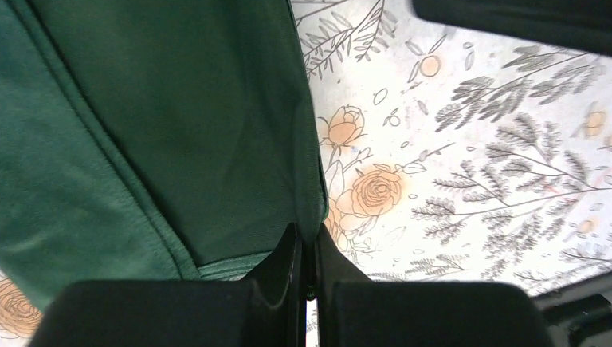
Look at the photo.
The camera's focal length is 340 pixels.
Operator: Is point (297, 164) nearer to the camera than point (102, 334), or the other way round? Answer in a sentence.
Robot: Looking at point (102, 334) and point (297, 164), the camera sits closer to point (102, 334).
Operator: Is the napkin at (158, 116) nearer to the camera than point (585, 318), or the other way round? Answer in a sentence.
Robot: Looking at point (585, 318) and the napkin at (158, 116), the camera sits closer to the napkin at (158, 116).
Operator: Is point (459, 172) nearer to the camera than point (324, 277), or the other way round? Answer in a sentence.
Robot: Looking at point (324, 277) and point (459, 172), the camera sits closer to point (324, 277).
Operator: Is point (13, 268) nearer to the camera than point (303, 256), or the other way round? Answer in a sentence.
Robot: Looking at point (303, 256) and point (13, 268), the camera sits closer to point (303, 256).
